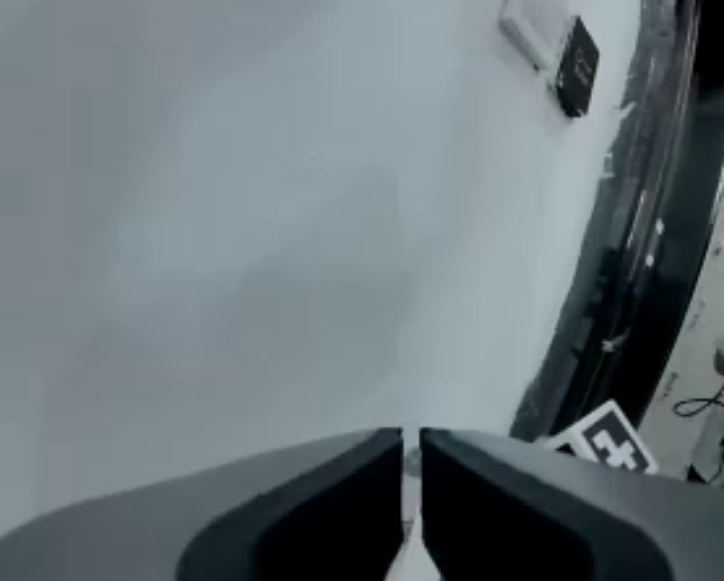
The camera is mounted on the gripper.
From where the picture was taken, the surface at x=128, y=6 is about 138 mm away.
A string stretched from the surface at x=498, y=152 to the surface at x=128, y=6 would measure 299 mm.
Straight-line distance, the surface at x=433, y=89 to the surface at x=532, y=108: 146 mm.
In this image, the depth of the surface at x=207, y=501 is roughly 72 mm.
